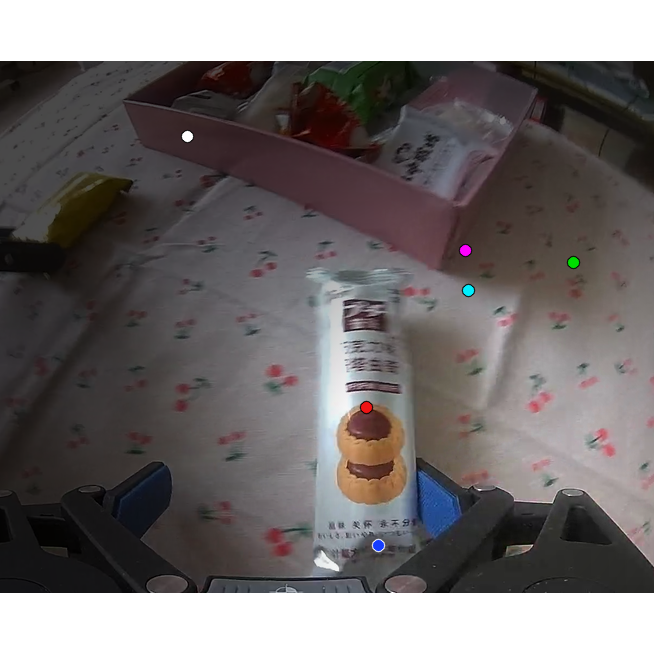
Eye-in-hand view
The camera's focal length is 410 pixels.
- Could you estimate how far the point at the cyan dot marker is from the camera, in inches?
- 7.9 inches
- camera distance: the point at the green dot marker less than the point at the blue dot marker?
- no
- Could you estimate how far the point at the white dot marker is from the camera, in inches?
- 9.4 inches
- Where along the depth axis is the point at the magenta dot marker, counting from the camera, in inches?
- 8.4 inches
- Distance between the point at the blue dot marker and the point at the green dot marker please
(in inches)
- 7.8 inches
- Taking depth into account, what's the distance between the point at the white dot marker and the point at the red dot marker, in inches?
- 8.4 inches
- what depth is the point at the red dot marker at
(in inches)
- 5.4 inches
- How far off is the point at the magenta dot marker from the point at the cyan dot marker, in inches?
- 1.1 inches
